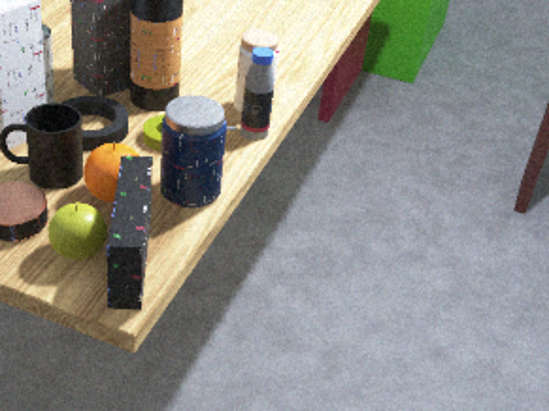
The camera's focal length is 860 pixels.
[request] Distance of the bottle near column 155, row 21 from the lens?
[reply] around 121.1 cm
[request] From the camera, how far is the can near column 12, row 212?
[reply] around 103.1 cm
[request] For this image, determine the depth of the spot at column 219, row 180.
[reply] around 112.7 cm
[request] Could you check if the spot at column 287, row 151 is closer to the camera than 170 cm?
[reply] no
